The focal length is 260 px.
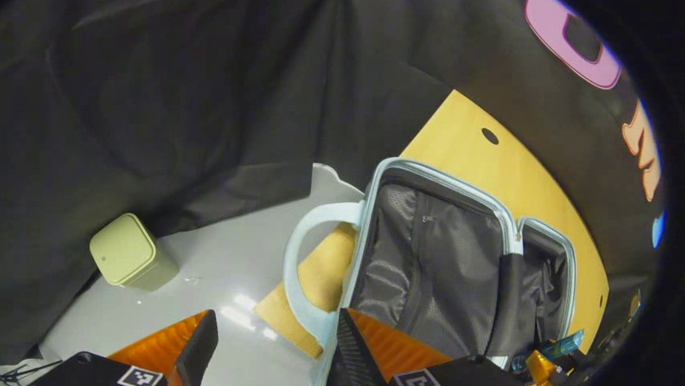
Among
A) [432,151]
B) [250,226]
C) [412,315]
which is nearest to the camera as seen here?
[412,315]

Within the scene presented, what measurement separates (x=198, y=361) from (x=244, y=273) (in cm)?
93.4

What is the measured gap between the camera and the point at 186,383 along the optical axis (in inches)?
2.30

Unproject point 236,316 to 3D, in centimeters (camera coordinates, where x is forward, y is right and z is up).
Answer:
(80.9, -38.2, -53.8)

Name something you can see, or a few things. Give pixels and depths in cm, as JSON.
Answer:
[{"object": "pale green box", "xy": [130, 251], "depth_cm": 54.2}, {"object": "suitcase", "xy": [450, 182], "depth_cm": 30.9}]

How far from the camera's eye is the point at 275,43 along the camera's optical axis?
1.599 feet

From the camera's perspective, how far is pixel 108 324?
23.15 inches

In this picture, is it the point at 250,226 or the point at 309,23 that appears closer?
the point at 309,23

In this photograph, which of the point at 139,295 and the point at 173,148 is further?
the point at 139,295

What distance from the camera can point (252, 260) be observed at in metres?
0.947

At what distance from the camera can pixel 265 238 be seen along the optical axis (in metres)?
1.012

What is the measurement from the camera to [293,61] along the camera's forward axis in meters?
0.582

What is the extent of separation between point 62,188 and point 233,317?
31.21 inches

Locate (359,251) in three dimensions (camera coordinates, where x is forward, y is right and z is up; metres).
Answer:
(0.228, 0.017, -0.059)

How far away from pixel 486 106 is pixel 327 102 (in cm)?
51.9

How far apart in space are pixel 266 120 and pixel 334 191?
23.43 inches

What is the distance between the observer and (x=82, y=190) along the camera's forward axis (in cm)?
32.7

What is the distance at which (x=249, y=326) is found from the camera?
803mm
